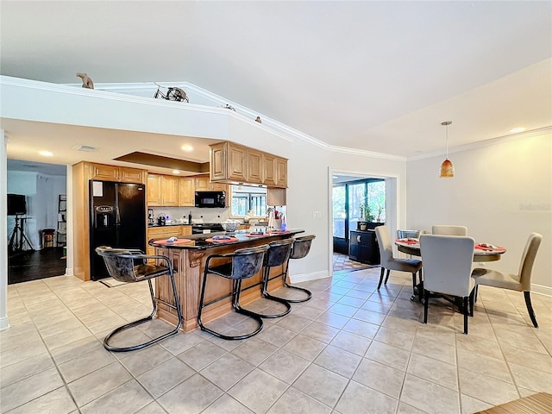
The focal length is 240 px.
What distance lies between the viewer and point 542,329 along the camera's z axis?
2.57 metres

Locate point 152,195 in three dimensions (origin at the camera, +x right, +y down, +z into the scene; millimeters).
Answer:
(-2797, -263, 5441)

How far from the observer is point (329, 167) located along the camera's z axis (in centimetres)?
472

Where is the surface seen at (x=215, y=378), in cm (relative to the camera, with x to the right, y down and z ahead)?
(-46, 130, 183)

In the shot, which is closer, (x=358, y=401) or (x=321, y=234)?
(x=358, y=401)

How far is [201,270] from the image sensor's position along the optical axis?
2691mm

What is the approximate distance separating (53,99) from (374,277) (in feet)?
16.8

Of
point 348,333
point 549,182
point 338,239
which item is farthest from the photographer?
point 338,239

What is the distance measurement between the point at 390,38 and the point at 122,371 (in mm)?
3372

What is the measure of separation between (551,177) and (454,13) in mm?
3655

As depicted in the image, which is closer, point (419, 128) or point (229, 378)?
point (229, 378)

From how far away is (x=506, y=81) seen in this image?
2.41m

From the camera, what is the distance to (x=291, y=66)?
233 cm

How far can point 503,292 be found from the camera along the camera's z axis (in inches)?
145

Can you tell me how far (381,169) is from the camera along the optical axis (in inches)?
211

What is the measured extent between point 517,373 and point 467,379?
0.45 m

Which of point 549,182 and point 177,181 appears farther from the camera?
point 177,181

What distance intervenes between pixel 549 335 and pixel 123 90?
5.53 meters

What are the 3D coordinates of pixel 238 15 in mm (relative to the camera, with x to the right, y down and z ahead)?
(-275, -1400, 1764)

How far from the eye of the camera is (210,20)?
1841mm

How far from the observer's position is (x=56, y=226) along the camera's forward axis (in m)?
8.19

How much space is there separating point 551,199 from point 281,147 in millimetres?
4164

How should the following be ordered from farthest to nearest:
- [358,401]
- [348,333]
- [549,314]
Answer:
1. [549,314]
2. [348,333]
3. [358,401]
